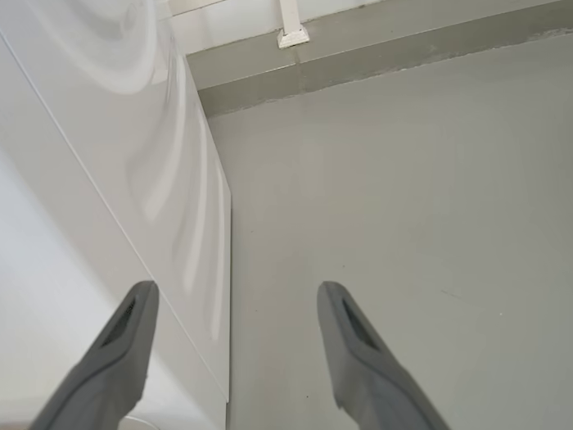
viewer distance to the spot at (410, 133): 76.7 cm.
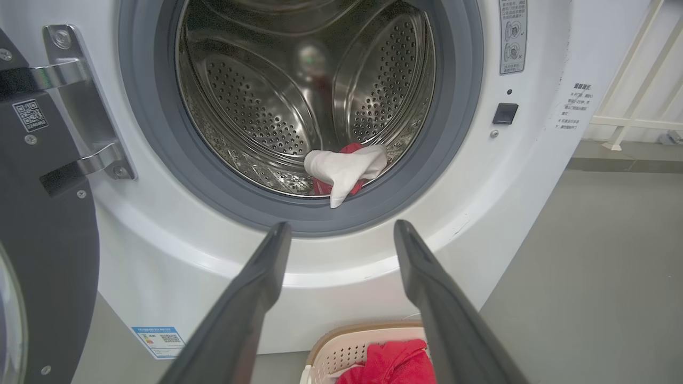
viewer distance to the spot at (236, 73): 50.9 cm.
